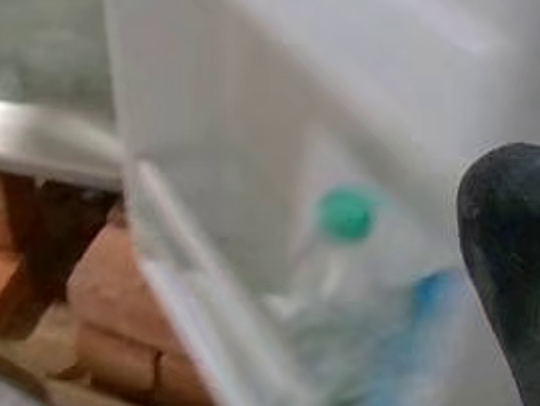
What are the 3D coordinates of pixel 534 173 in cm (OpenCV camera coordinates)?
(2.8, -0.3, 9.2)

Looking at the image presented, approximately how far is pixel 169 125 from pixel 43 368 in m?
0.480

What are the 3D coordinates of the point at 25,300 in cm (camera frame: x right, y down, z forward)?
(-31.3, 12.5, 101.9)

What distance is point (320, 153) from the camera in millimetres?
524

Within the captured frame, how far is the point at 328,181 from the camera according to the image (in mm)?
525

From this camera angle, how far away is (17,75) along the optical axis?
0.919m

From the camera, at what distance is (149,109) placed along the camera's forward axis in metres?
0.596

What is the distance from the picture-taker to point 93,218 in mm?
1126

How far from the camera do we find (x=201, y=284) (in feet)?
2.138

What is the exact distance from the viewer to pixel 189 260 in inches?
25.69

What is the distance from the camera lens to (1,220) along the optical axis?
3.195 ft

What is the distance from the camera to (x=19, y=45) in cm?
89.0

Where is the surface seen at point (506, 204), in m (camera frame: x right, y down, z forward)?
(0.026, 0.000, 0.094)
